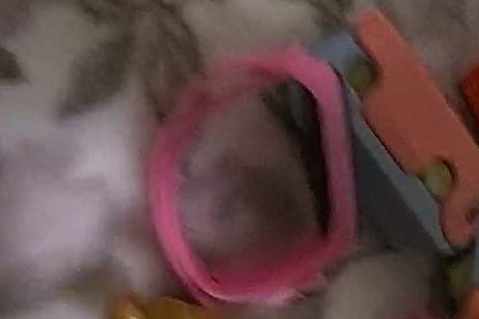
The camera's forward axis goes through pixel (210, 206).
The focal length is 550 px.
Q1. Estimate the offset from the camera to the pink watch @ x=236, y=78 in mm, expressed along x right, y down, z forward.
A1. 6, -33, 122

